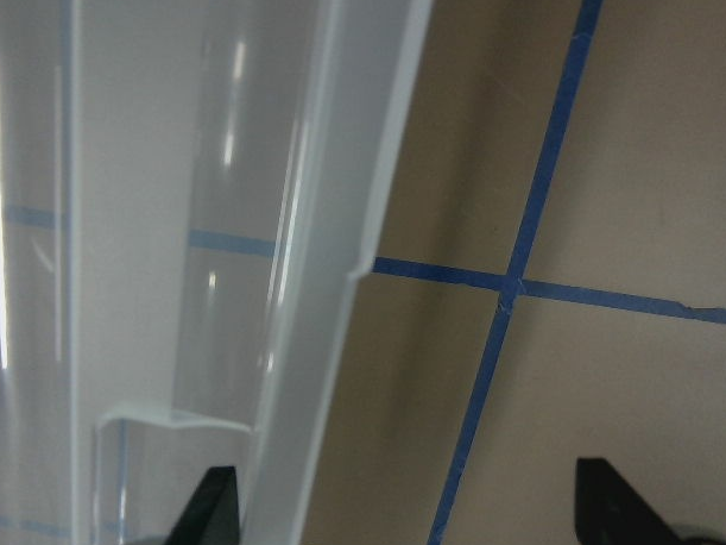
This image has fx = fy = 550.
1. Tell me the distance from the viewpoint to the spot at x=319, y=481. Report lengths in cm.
38.5 centimeters.
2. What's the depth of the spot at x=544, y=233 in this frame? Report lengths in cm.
31.4 centimeters.
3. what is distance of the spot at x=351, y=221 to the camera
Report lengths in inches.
12.2 inches.
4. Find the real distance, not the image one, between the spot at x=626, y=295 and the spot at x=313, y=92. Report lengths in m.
0.216 meters.
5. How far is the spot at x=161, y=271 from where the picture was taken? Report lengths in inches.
12.7 inches.
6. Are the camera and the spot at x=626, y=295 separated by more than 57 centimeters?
No.
